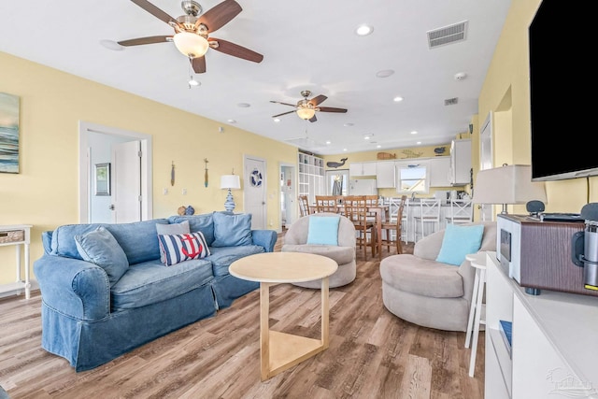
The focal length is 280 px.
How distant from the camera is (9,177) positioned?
9.96ft

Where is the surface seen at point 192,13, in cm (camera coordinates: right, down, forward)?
(-89, -155, 231)

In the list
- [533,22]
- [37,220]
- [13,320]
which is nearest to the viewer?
[533,22]

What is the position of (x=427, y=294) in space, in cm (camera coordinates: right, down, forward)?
(101, 75, 219)

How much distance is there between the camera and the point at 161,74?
3553mm

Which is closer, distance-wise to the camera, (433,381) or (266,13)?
(433,381)

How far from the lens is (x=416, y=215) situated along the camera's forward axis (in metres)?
5.95

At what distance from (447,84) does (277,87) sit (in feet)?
7.75

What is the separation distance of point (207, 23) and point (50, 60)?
235cm

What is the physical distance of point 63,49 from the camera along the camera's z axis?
2.93 meters

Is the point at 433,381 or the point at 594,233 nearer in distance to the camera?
the point at 594,233

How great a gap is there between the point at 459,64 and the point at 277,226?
5.58 meters

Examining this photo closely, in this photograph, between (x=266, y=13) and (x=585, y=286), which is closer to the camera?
(x=585, y=286)

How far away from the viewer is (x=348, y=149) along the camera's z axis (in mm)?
9266

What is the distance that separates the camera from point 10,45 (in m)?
2.85

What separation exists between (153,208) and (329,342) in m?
3.69

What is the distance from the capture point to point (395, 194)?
9.13 m

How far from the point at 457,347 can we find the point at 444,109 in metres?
4.28

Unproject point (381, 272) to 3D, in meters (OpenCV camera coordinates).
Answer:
(0.77, 0.68, 2.60)

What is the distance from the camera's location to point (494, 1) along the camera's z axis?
7.30 ft

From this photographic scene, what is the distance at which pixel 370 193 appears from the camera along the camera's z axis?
9219 millimetres

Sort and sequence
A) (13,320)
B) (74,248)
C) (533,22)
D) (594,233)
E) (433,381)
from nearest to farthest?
(594,233), (533,22), (433,381), (74,248), (13,320)

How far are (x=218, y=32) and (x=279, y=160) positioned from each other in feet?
16.9
